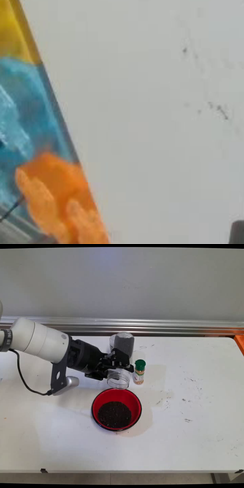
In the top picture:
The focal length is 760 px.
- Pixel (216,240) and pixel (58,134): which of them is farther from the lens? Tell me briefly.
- Pixel (58,134), it's more distant.
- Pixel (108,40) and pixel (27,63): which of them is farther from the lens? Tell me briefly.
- Pixel (27,63), it's more distant.
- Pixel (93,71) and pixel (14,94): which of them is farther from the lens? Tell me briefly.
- Pixel (14,94), it's more distant.
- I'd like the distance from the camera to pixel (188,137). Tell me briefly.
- I'd say 54.9 cm.
